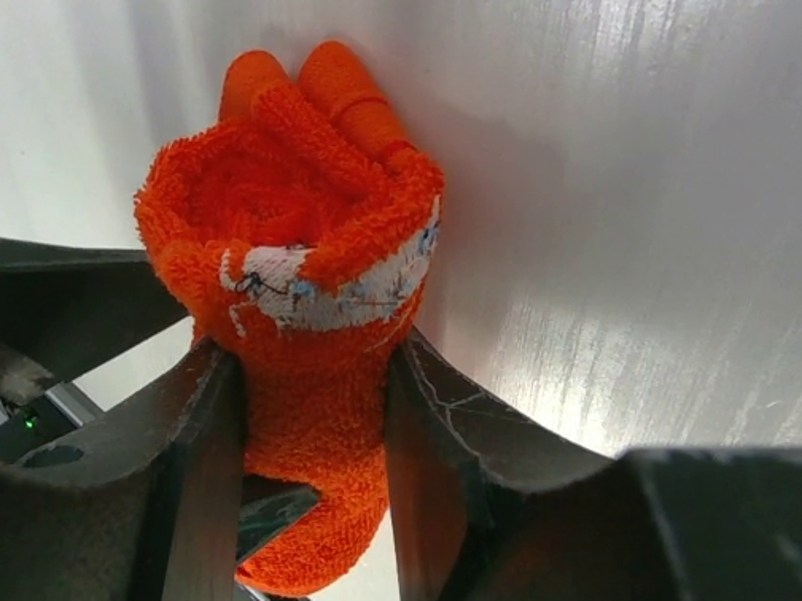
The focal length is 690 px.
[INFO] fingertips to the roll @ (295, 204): 0.030 meters.
